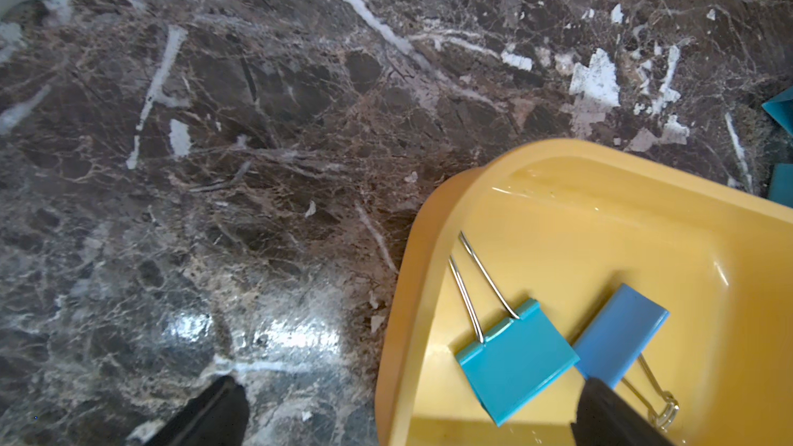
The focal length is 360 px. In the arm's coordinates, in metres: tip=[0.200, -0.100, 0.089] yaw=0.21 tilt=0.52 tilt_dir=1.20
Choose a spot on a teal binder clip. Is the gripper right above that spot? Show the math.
Teal binder clip: pixel (517, 359)
Going straight down, the gripper lands at: (399, 372)
Error right in the picture ≈ 0.074 m
Error up in the picture ≈ -0.029 m (measured in the arm's xy plane; from this camera angle, the point appears above the landing spot)
Picture right, in the arm's axes = (cos(yaw), sin(yaw)) = (cos(0.21), sin(0.21)) = (0.978, 0.208)
Picture up, in the arm's axes = (-sin(yaw), cos(yaw)) = (-0.208, 0.978)
Move = error right × picture right + error up × picture up = 0.074 × (0.978, 0.208) + (-0.029) × (-0.208, 0.978) = (0.078, -0.013) m
Target = tip + move = (0.200, -0.100) + (0.078, -0.013) = (0.278, -0.113) m
Length of the move = √(0.078² + (-0.013)²) = 0.079 m
Lined up (within 0.02 m)? 0.079 ≥ 0.02, so no
